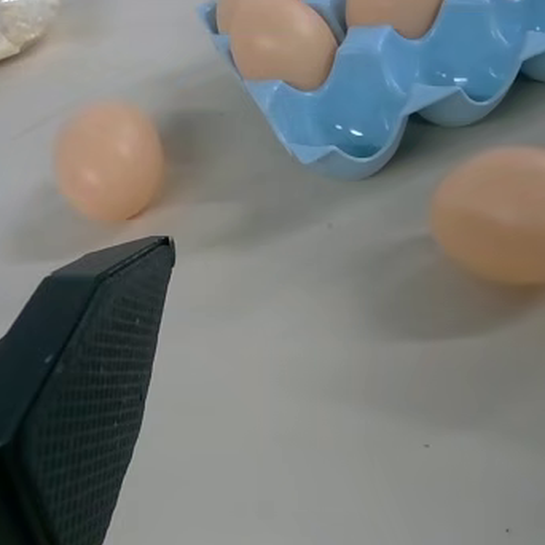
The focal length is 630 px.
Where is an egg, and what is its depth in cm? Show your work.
Position in the image: (521, 215)
Endpoints: (520, 147), (520, 284)
Size in pixels = 284 - 147 = 137 px
Real size ≈ 3.7 cm
Distance = focal length * real size / size in pixels = 630 * 3.7 / 137 = 17.0 cm
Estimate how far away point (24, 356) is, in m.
0.064
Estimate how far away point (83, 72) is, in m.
0.350
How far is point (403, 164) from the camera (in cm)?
23.9
